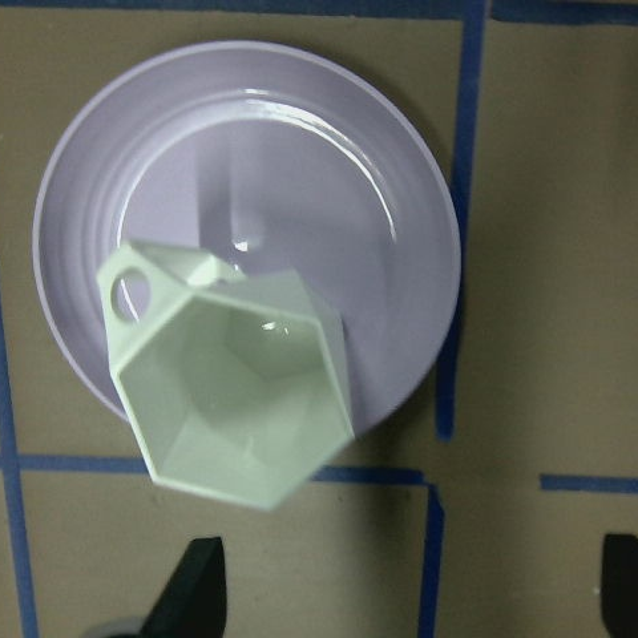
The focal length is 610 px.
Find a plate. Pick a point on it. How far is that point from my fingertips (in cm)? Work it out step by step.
Where the fingertips would meet: pixel (416, 541), depth: about 16.0 cm
Plate: pixel (254, 153), depth: about 30.4 cm
Forward = object depth - fingertip depth = 30.4 - 16.0 = 14.4 cm
Right of the fingertips: about -7.0 cm
Down from the fingertips: about -14.0 cm
Distance = sqrt(forward^2 + right^2 + down^2) = sqrt(14.4^2 + (-7.0)^2 + (-14.0)^2) = 21.3 cm
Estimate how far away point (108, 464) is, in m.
0.35
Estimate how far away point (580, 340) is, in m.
0.33
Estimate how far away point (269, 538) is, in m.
0.36
